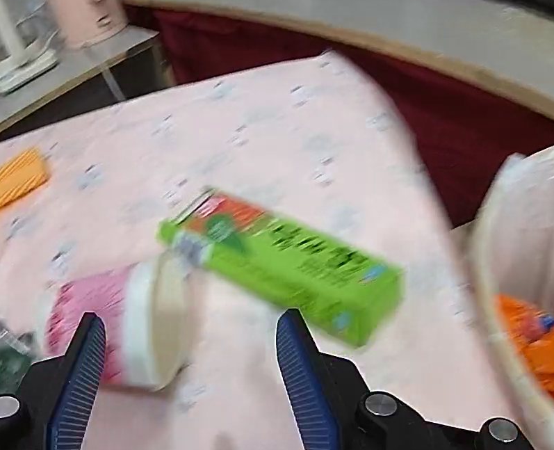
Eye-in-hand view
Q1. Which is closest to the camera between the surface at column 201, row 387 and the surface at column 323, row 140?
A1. The surface at column 201, row 387.

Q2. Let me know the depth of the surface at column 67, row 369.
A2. Roughly 8 centimetres.

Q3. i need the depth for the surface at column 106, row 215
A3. Roughly 34 centimetres.

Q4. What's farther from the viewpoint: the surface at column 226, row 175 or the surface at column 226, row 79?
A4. The surface at column 226, row 79.

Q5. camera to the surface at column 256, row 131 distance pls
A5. Roughly 39 centimetres.

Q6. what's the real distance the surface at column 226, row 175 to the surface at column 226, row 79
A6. Roughly 17 centimetres.

